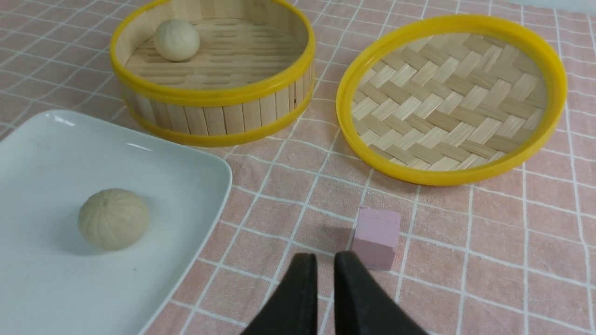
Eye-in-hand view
- Please give distance of pixel (255, 291) from pixel (310, 129). (in centimetres) Format: JSON
- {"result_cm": 19.7}
- Find the distance between pixel (495, 165) and the camera. (in centimetres) Format: JSON
- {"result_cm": 37.4}
- Depth reading at pixel (213, 119)? (in centimetres) Format: JSON
- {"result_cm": 41.7}
- How far is it from pixel (237, 219) over to pixel (288, 257)? (in centimetres) Format: JSON
- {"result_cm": 6.1}
- Based on this photo, what's the distance between pixel (495, 165) and pixel (213, 119)? (in centimetres) Format: JSON
- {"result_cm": 26.5}
- Along the viewing direction, how far away is pixel (310, 129)? (in centimetres) Format: JSON
- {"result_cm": 46.2}
